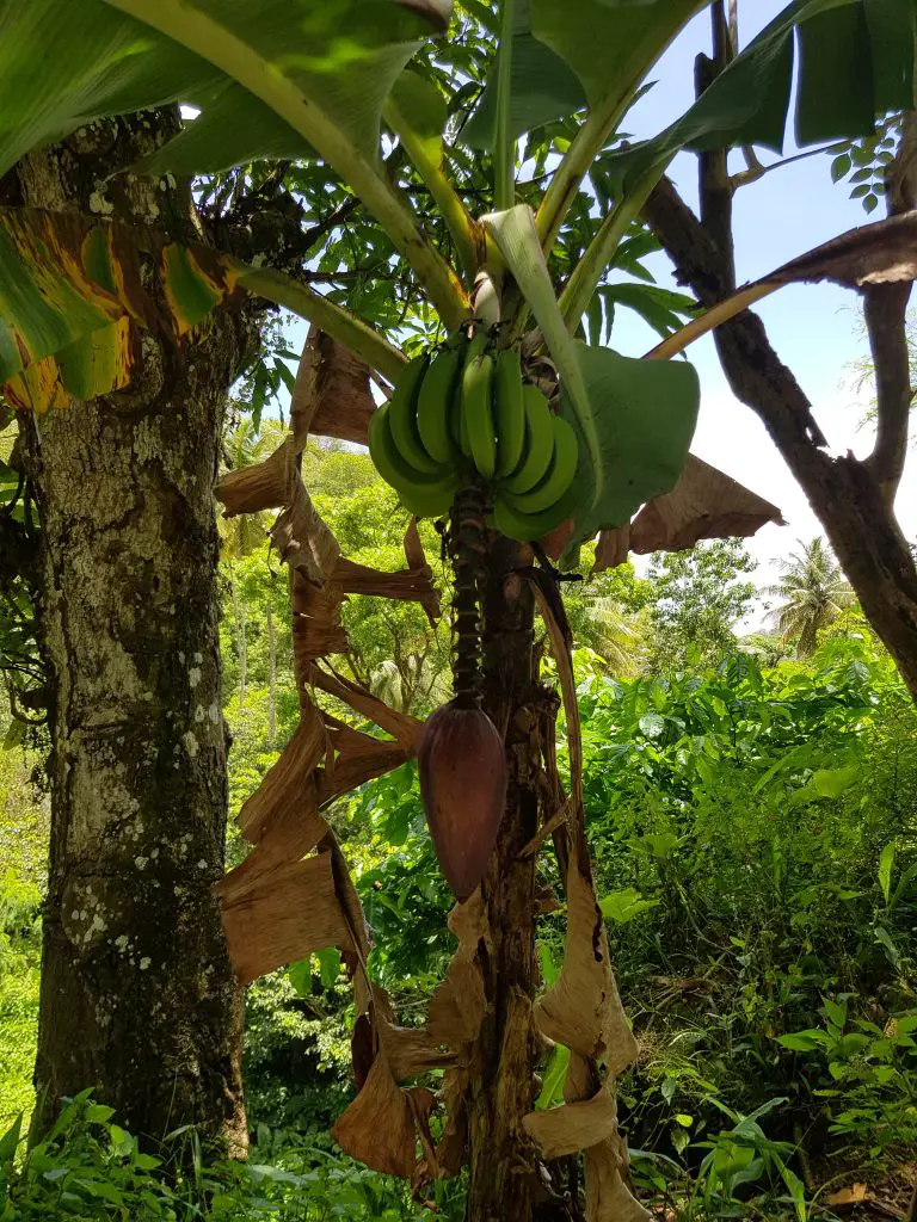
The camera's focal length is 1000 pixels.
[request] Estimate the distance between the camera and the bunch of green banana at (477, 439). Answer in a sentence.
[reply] The photo places the bunch of green banana at (477, 439) at a depth of 1.67 m.
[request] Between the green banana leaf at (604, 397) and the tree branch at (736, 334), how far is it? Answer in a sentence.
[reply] A straight line from the tree branch at (736, 334) to the green banana leaf at (604, 397) would be 1.23 m long.
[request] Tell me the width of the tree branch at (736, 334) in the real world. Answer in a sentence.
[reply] Side to side, the width of the tree branch at (736, 334) is about 0.13 m.
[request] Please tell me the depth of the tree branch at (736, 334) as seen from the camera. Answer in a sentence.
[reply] The tree branch at (736, 334) lies at roughly 2.72 m from the camera.
